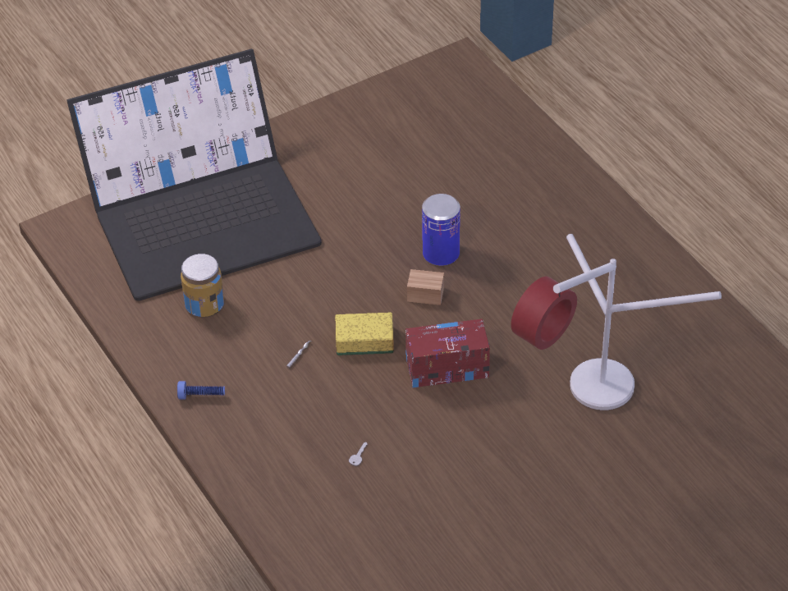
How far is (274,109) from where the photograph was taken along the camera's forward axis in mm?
5140

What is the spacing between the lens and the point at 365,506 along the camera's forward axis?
3.177m

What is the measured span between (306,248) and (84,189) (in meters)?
1.520

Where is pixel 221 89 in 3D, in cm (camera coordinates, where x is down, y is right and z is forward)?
(-37.7, -31.7, 364.3)

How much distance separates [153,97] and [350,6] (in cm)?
189.6

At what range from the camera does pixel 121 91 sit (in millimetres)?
3581

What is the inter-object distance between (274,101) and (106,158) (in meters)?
1.588

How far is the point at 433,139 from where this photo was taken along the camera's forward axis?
3.771 m

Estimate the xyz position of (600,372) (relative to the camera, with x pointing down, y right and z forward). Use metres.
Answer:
(0.128, 0.344, 3.314)

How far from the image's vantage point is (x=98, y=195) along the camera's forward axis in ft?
11.890

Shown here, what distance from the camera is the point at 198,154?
144.31 inches

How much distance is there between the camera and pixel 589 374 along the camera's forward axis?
3.341 metres

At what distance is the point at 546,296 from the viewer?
9.973 ft

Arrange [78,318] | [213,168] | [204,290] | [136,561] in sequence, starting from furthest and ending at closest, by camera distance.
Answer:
[78,318], [136,561], [213,168], [204,290]

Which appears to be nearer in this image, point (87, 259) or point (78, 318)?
point (87, 259)

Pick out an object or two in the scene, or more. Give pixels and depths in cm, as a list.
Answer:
- laptop (188, 173): 367.0 cm
- jar (202, 285): 340.8 cm

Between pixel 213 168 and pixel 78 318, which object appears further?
pixel 78 318

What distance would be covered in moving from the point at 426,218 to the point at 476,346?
0.934ft
